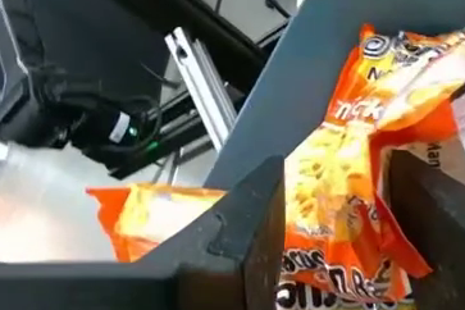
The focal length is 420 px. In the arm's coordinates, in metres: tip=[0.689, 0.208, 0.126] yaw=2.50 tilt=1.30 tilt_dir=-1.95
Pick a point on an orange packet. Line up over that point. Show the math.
Orange packet: pixel (327, 199)
Going straight down, the gripper lands at: (334, 175)
Offset right in the picture ≈ -0.002 m
Offset up in the picture ≈ -0.007 m
Picture right, in the arm's axes = (cos(yaw), sin(yaw)) = (cos(2.50), sin(2.50)) = (-0.801, 0.598)
Picture up, in the arm's axes = (-sin(yaw), cos(yaw)) = (-0.598, -0.801)
Move = offset right × picture right + offset up × picture up = -0.002 × (-0.801, 0.598) + (-0.007) × (-0.598, -0.801) = (0.006, 0.004) m
New position = tip + move = (0.689, 0.208) + (0.006, 0.004) = (0.695, 0.212) m
Length of the move = √(0.006² + 0.004²) = 0.007 m
Lined up before the move (within 0.02 m)? 0.007 < 0.02, so yes
